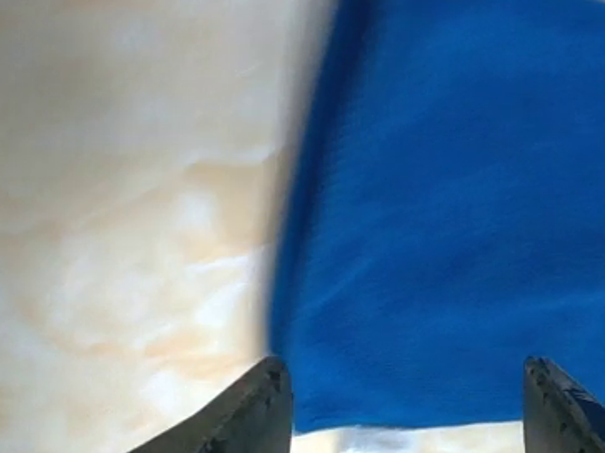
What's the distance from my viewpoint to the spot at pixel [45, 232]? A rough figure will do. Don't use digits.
twenty centimetres
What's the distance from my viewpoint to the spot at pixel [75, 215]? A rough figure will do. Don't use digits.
twenty centimetres
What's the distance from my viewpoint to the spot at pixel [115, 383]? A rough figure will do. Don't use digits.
twenty-two centimetres
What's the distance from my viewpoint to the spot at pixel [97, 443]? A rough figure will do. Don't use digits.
twenty-two centimetres
